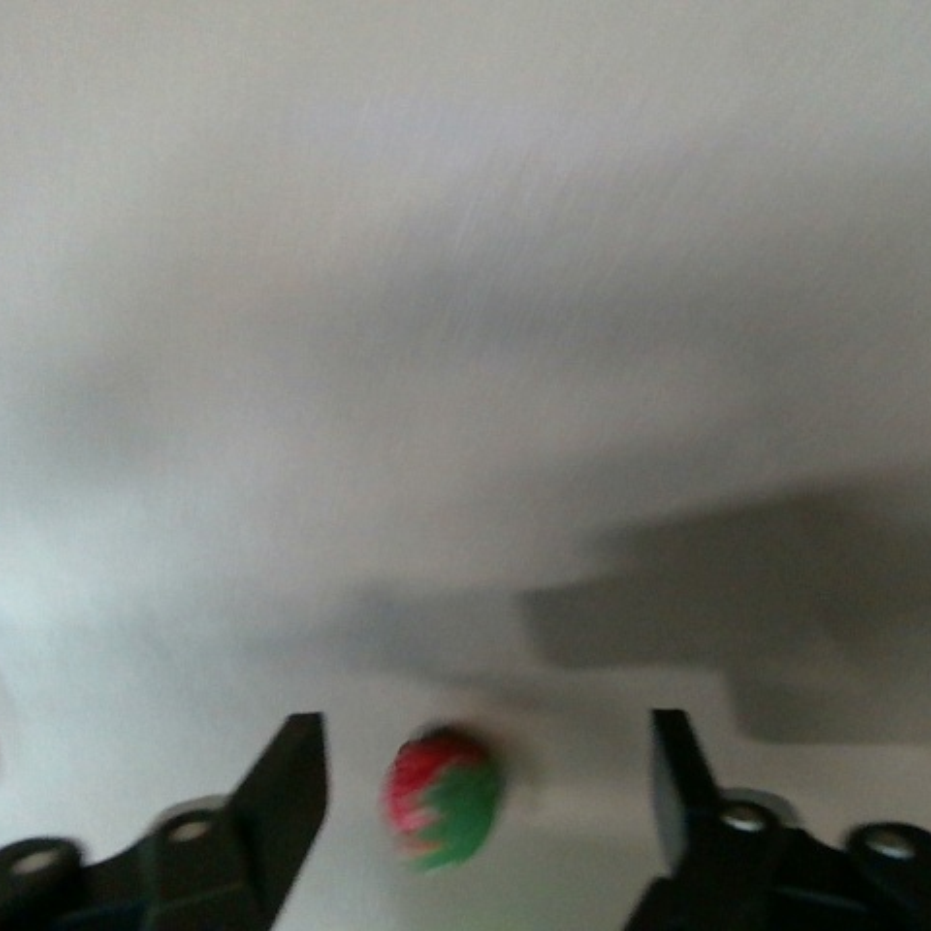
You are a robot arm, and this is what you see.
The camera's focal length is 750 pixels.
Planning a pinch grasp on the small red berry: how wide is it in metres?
0.034 meters
